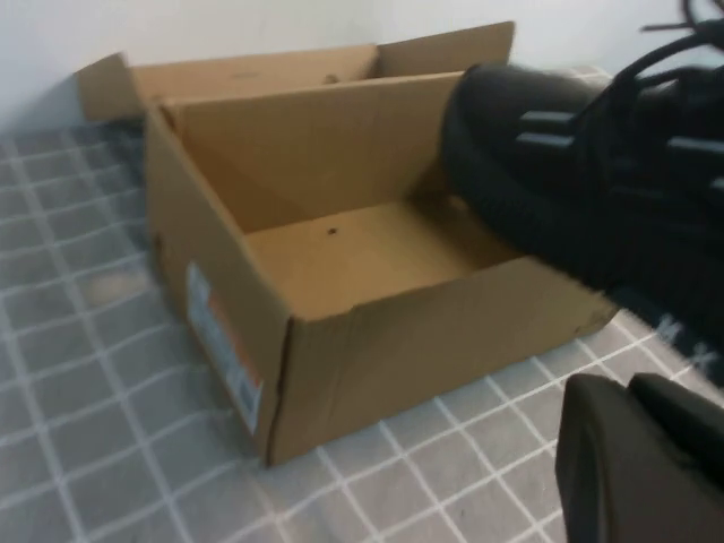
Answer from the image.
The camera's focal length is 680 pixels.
**Estimate the real-world distance between the shoe at (588, 157) and the spot at pixel (85, 94).**
0.508 m

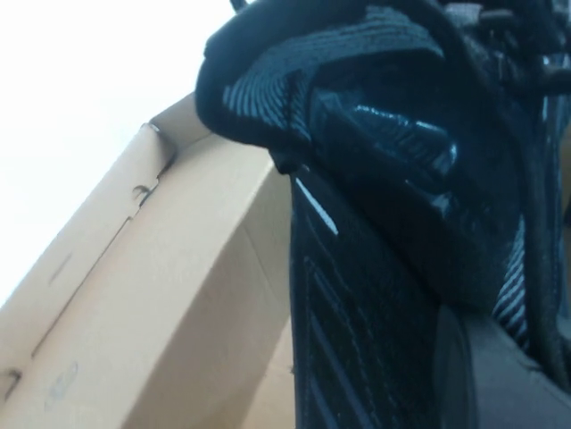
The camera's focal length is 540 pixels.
**Estimate the real-world distance between the box wall at (177, 268) and the shoe at (384, 134).**
0.237 m

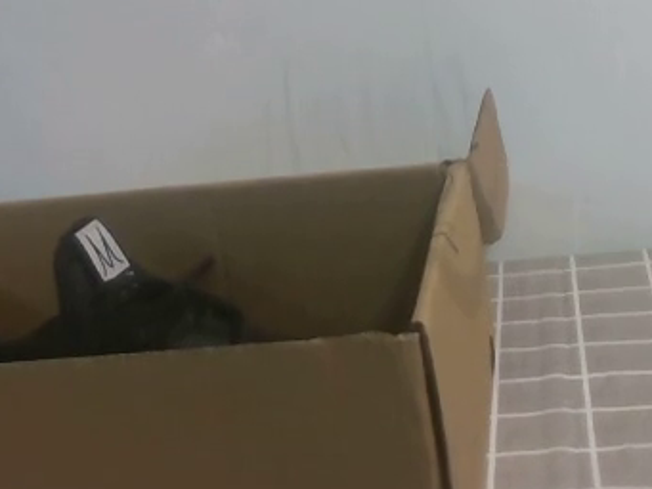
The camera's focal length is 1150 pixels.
**Estimate the real-world distance between the shoe at (102, 310) and the spot at pixel (217, 18).**
0.288 m

